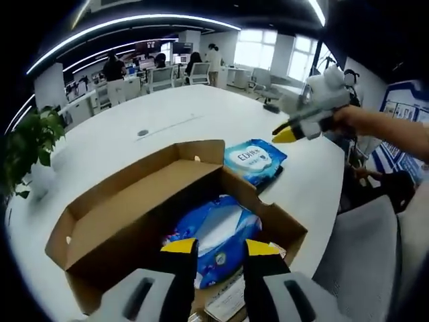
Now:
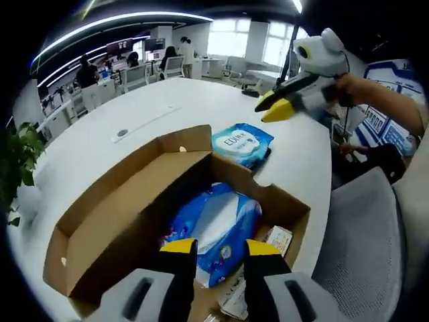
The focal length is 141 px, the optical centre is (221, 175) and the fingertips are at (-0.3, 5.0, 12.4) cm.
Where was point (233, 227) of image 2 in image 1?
[232, 237]
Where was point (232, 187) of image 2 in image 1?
[237, 201]
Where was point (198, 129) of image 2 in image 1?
[213, 143]
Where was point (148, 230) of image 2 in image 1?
[152, 228]
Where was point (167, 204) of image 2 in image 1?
[174, 207]
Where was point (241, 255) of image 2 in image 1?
[234, 264]
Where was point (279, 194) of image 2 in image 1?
[280, 213]
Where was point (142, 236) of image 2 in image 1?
[145, 233]
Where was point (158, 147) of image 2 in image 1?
[175, 153]
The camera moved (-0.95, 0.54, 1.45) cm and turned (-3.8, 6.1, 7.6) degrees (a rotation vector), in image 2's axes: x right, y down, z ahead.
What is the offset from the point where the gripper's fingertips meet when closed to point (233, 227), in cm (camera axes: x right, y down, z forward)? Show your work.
Same point in image 1: (232, 237)
Lens distortion: small
Without the rotation = (232, 237) rotated by (3.8, -6.1, -7.6) degrees = (224, 225)
Parallax in x = 224 - 233 = -9 px, too small to triangulate
Depth by eye: about 15.8 cm
Right of the camera: about 1.5 cm
Down from the camera: about 6.1 cm
From the fingertips = (right, down, depth) - fingertips = (1.5, 6.1, 15.8) - (-0.3, 5.0, 12.4) = (1.8, 1.1, 3.4) cm
Between the fingers? no
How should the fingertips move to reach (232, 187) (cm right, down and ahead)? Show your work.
Same point in image 1: (237, 201)
Lens distortion: small
Without the rotation = (237, 201) rotated by (3.8, -6.1, -7.6) degrees = (225, 190)
Parallax in x = 225 - 232 = -7 px, too small to triangulate
Depth by eye: about 20.1 cm
Right of the camera = (x - centre x) * depth / focal length = (232 - 221) * 20.1 / 141 = 1.6 cm
Down from the camera = (y - centre y) * depth / focal length = (187 - 175) * 20.1 / 141 = 1.7 cm
From the fingertips = (right, down, depth) - fingertips = (1.6, 1.7, 20.1) - (-0.3, 5.0, 12.4) = (1.9, -3.3, 7.7) cm
Between the fingers? no
